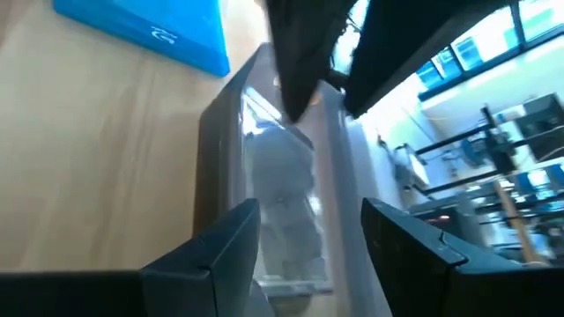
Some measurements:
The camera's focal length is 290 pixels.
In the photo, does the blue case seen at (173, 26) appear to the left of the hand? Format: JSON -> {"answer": true}
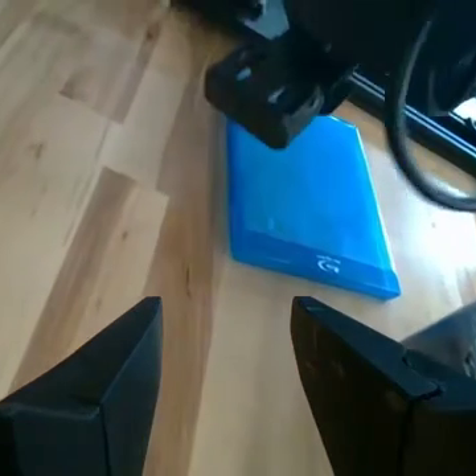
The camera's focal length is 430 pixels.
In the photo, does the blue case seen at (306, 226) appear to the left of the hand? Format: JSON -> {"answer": false}
